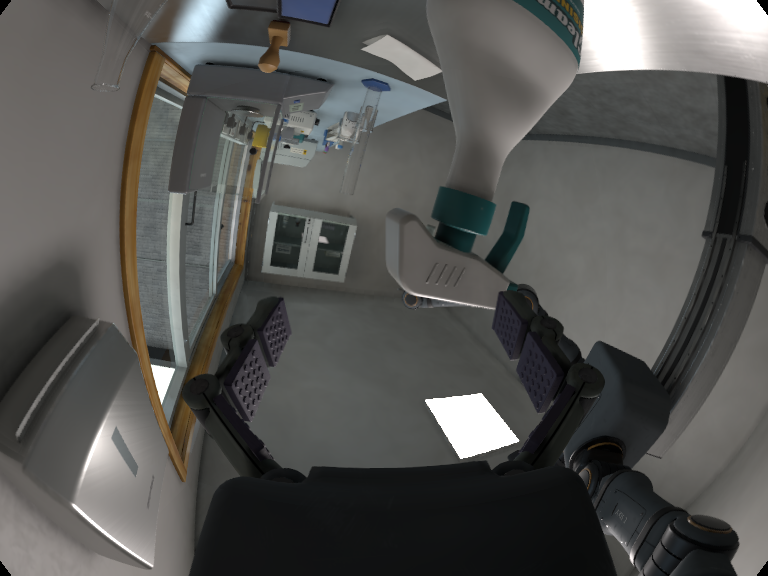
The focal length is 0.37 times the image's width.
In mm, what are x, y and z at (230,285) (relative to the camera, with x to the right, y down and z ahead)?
(-1311, -21, 2182)

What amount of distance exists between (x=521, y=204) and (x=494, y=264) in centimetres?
4.1

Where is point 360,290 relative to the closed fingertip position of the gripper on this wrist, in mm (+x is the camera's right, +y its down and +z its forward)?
(-303, 20, 3471)

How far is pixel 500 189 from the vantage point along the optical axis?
3.08 m

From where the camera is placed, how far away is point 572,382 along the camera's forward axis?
3.00 inches

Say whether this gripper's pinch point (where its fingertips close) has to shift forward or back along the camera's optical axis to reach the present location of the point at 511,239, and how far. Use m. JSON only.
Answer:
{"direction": "forward", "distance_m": 0.021}

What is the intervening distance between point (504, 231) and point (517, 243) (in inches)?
0.49

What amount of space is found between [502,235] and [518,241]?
0.01 m

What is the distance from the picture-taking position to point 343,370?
2114 millimetres

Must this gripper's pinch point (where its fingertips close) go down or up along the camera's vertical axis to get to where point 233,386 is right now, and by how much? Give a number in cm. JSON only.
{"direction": "down", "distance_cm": 2.1}

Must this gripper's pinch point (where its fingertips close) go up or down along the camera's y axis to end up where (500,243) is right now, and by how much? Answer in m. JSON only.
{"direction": "up", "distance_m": 0.040}

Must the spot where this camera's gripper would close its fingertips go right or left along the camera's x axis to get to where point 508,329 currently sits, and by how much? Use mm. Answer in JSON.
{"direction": "right", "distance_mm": 54}

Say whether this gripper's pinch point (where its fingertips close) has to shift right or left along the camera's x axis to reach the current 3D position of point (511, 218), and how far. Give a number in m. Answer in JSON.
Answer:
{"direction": "right", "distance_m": 0.076}

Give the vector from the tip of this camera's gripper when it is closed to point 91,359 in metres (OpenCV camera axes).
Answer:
(-0.393, 0.083, 0.085)

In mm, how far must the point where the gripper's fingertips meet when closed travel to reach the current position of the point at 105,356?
421

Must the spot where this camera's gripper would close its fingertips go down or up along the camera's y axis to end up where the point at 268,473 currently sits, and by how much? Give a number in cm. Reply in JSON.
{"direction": "down", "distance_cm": 3.3}

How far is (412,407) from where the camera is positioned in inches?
75.18

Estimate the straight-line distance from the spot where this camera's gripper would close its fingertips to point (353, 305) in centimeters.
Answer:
313.4

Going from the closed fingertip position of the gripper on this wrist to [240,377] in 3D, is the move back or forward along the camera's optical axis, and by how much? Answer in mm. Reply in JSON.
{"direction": "back", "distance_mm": 51}

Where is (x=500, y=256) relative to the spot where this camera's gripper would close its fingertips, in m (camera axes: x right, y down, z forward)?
(0.067, -0.032, 0.024)
